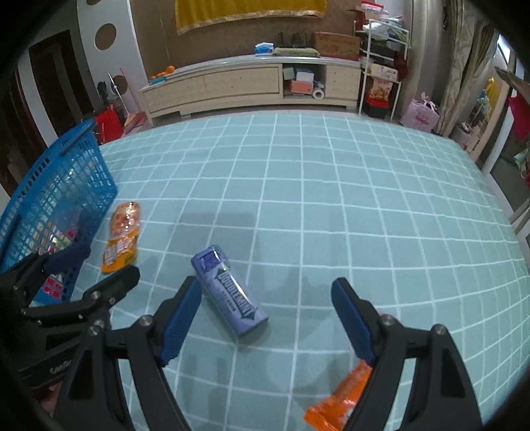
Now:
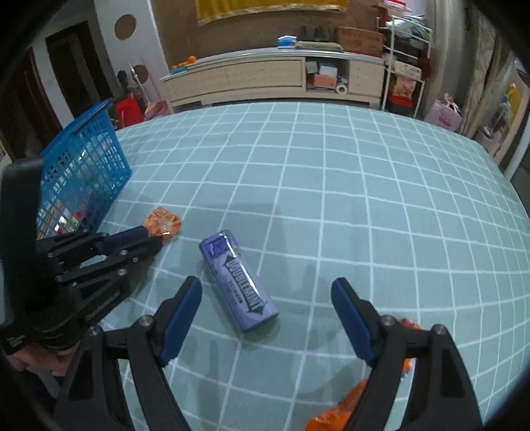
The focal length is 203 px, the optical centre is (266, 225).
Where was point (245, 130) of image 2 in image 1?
[226, 145]
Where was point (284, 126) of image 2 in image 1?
[263, 138]
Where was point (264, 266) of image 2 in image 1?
[252, 275]
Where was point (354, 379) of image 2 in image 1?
[342, 371]
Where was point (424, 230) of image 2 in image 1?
[399, 232]
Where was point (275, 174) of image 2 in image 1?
[256, 187]
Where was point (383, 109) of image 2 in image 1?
[359, 112]
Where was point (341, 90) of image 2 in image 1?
[318, 94]
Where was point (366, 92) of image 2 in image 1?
[342, 96]
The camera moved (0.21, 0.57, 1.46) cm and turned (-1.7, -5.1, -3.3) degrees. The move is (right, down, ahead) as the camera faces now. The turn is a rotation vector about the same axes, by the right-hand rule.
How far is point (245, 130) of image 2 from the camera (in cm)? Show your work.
In image 1: (226, 145)
Lens distortion: too large to triangulate
Depth by eye: about 27.7 cm
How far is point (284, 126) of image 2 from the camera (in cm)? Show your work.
In image 1: (263, 138)
Lens distortion: too large to triangulate
Depth by eye: about 27.3 cm
